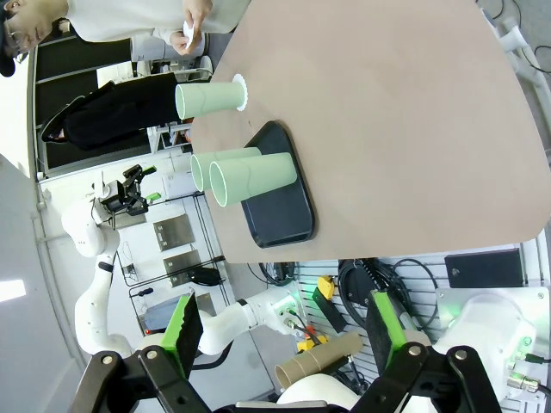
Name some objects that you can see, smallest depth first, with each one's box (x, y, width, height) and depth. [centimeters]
- light green cup: [209, 153, 88, 53], 54.5 cm
- light green cup: [191, 147, 71, 44], 65.5 cm
- light green cup: [175, 82, 70, 38], 66.2 cm
- black plastic tray: [241, 121, 74, 127], 70.8 cm
- brown cardboard tube: [276, 332, 87, 57], 73.4 cm
- yellow plastic part: [318, 275, 17, 25], 88.5 cm
- yellow plastic part: [297, 336, 30, 15], 97.9 cm

